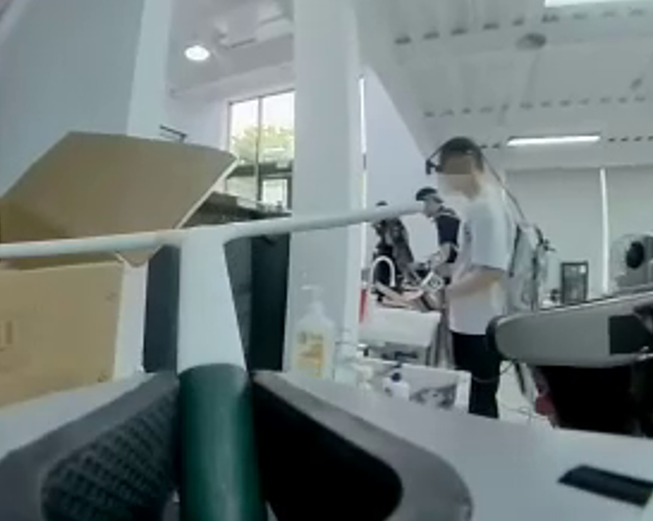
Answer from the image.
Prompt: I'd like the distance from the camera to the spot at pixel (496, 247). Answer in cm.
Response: Depth: 162.6 cm.

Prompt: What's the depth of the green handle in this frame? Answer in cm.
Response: About 8.1 cm from the camera.

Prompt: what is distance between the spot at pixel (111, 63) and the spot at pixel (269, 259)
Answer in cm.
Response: Close to 106.3 cm.

